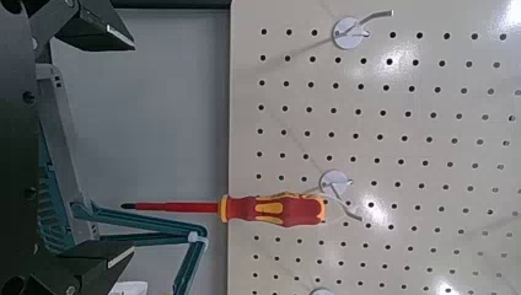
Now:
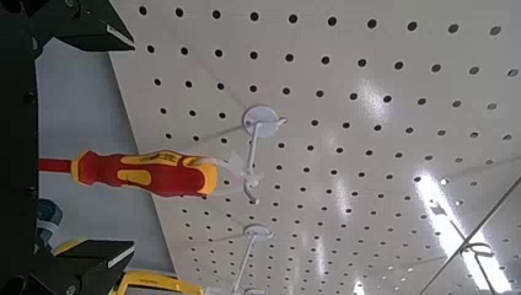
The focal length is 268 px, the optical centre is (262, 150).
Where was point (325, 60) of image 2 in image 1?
[379, 137]
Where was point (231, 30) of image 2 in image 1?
[318, 119]
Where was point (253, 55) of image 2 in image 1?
[331, 135]
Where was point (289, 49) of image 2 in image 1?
[355, 129]
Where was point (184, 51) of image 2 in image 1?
[284, 132]
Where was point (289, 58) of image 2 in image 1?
[355, 136]
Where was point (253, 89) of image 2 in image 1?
[329, 158]
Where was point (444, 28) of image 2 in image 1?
[453, 116]
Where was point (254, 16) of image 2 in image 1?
[333, 111]
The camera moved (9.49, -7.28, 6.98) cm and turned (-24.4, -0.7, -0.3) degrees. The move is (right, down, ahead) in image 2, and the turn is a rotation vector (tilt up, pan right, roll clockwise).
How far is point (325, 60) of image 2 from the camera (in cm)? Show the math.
In image 1: (379, 137)
Lens distortion: small
Corrected for the turn = (379, 137) rotated by (24.4, 0.7, 0.3) degrees = (398, 13)
Disparity in x = 398 - 325 = 73 px
Pixels from centre = 398 - 262 = 136 px
Depth = (focal length * move right - pixels from centre * move ahead) / disparity = (268 * 9.49 - 136 * 6.98) / 73 = (2543.32 - 949.28) / 73 = 1594.04 / 73 = 21.8 cm
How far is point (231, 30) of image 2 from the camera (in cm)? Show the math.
In image 1: (318, 119)
Lens distortion: small
Corrected for the turn = (318, 119) rotated by (24.4, 0.7, 0.3) degrees = (331, -11)
Disparity in x = 331 - 231 = 100 px
Pixels from centre = 331 - 262 = 69 px
Depth = (focal length * move right - pixels from centre * move ahead) / disparity = (268 * 9.49 - 69 * 6.98) / 100 = (2543.32 - 481.62) / 100 = 2061.7 / 100 = 20.6 cm
